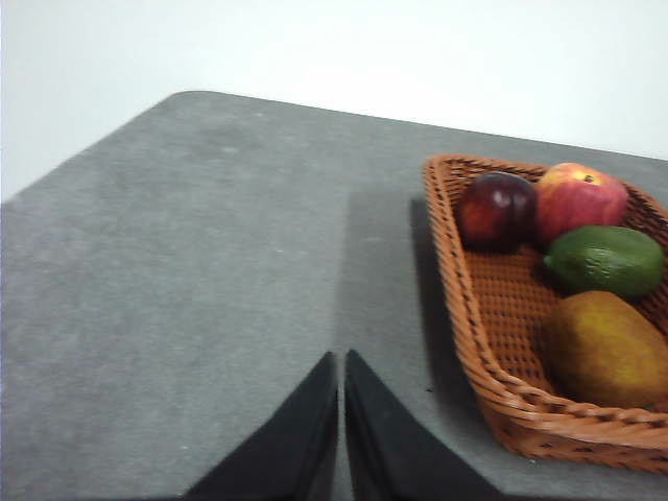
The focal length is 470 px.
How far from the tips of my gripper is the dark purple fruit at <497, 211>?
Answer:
10.8 in
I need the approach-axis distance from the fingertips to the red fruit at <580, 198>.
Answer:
9.8 in
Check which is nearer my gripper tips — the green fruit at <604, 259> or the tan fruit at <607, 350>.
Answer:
The tan fruit
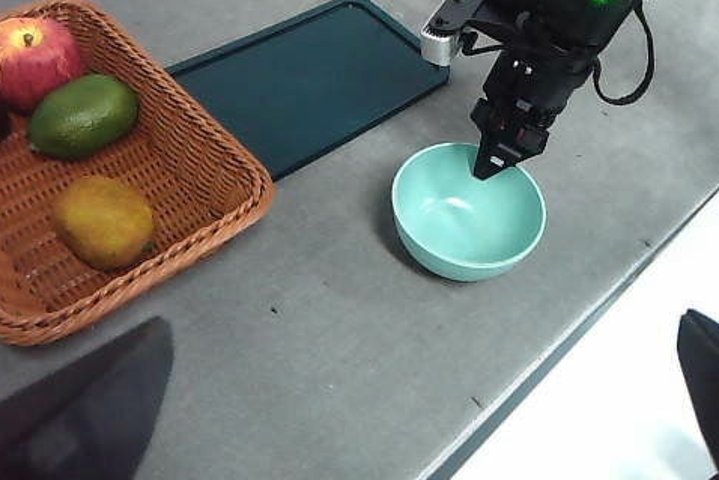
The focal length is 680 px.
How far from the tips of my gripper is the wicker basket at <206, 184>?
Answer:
17.3 in
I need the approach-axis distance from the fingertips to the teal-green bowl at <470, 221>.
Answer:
16.3 in
